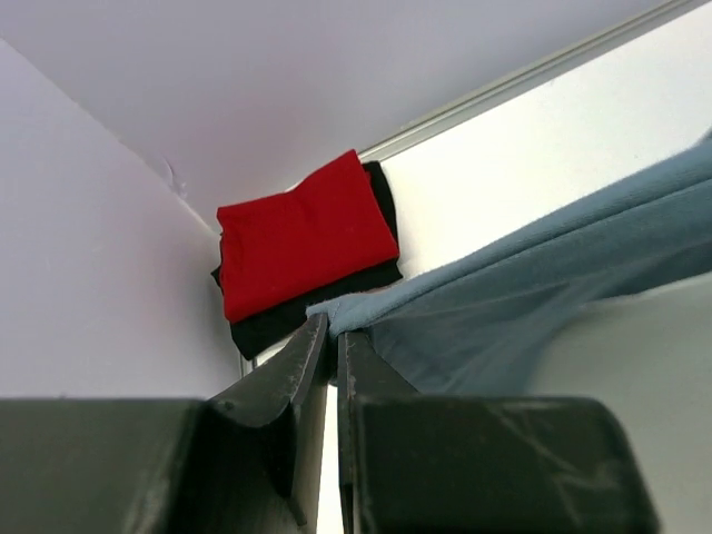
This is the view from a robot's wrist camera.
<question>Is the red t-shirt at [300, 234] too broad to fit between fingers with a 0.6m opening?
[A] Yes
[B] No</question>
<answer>B</answer>
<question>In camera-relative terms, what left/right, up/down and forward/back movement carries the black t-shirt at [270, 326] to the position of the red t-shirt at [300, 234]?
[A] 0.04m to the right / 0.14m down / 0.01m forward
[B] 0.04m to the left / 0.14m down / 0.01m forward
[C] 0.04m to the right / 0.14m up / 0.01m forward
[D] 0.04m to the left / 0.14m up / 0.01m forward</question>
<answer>C</answer>
